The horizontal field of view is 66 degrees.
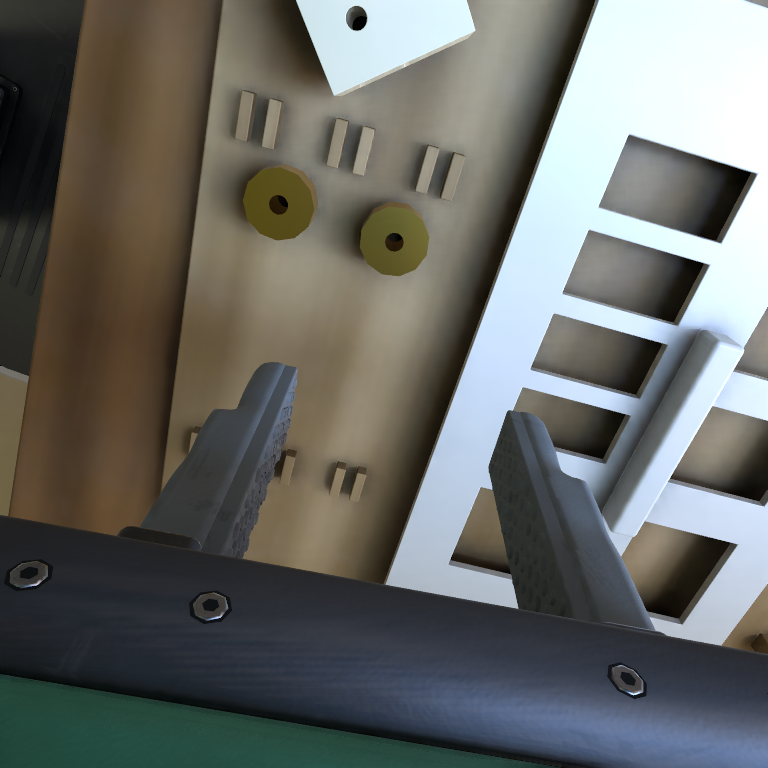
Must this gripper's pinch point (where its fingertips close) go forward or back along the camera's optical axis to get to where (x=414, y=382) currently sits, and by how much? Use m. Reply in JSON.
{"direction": "forward", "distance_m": 0.087}

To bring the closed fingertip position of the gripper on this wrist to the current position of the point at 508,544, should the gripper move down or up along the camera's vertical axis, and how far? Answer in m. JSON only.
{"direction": "down", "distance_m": 0.028}

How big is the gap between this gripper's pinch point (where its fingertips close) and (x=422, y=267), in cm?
8.7

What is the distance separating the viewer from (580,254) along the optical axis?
22.6 cm

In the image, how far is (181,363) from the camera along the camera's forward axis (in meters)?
0.252

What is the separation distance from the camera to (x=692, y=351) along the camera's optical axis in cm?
22.1

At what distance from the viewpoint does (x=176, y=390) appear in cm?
25.7

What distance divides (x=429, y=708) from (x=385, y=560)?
23.9 centimetres

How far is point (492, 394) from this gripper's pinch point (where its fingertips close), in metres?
0.082

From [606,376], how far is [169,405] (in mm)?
194

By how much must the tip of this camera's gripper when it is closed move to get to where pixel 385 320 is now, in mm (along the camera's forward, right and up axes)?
(76, -3, 36)

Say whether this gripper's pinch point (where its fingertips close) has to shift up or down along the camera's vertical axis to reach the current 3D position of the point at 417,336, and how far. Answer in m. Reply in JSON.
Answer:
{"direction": "up", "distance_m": 0.029}

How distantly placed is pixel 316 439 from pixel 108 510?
0.120 metres

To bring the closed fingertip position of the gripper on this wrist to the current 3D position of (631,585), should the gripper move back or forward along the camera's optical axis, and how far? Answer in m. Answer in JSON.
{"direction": "back", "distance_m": 0.058}

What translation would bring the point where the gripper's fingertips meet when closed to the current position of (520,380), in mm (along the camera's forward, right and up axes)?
(68, 50, 11)

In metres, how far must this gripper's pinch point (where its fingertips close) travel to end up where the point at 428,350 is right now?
0.086

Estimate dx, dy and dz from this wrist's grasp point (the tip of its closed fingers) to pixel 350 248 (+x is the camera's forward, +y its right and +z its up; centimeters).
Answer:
(6.3, -1.6, 6.2)

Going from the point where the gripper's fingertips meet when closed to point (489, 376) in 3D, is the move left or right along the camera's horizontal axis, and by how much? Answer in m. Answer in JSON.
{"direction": "right", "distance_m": 0.038}

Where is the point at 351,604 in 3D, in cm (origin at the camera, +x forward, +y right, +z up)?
(7.3, -0.4, -2.7)

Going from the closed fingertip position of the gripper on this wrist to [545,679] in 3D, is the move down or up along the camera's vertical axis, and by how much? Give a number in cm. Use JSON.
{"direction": "down", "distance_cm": 2.5}
